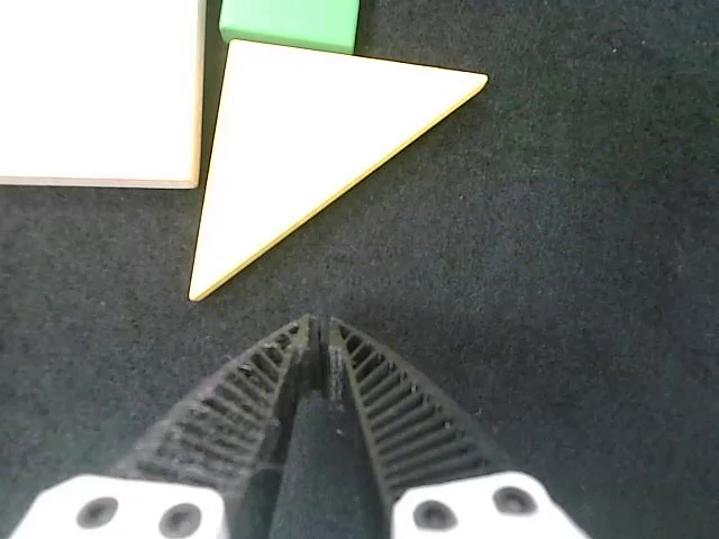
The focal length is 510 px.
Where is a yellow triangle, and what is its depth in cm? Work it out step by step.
Position in the image: (310, 120)
Edge pixels: (230, 44), (341, 192)
Size in the image = sqrt((341 - 230)^2 + (192 - 44)^2) = 185 px
True size ≈ 5.0 cm
Distance from the camera = focal length * true size / size in the image = 510 * 5.0 / 185 = 13.8 cm
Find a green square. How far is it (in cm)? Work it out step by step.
Position in the image: (320, 25)
Edge pixels: (220, 26), (355, 26)
Size in the image = 355 - 220 = 135 px
True size ≈ 3.6 cm
Distance from the camera = focal length * true size / size in the image = 510 * 3.6 / 135 = 13.6 cm
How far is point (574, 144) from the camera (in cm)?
14.6
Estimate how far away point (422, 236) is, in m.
0.142
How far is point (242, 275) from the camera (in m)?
0.137
